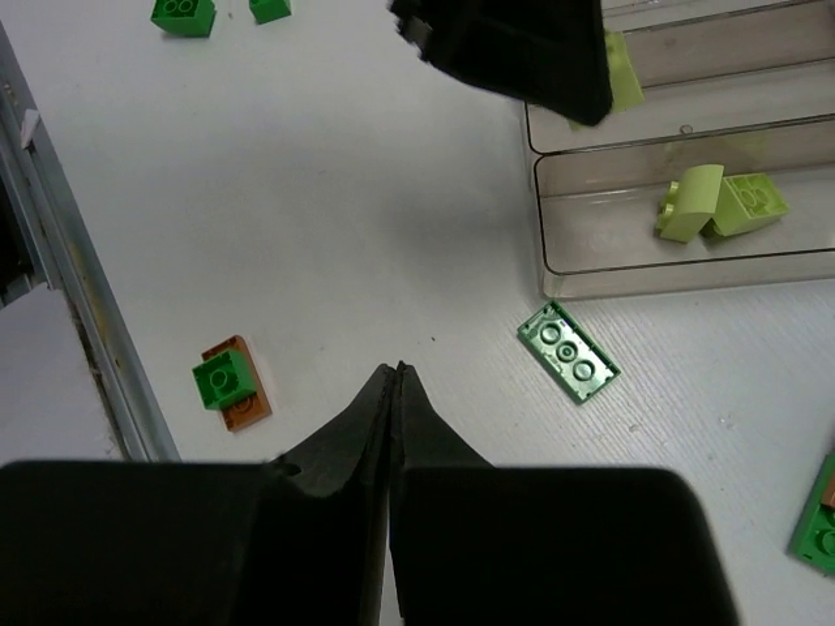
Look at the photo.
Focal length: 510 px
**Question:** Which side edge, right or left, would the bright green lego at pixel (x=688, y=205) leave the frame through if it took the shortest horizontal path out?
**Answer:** right

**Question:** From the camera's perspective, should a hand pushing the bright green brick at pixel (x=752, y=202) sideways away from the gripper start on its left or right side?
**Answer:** left

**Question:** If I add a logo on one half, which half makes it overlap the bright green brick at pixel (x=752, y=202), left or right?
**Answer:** right

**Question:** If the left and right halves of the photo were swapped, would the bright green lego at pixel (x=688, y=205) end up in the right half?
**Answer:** no

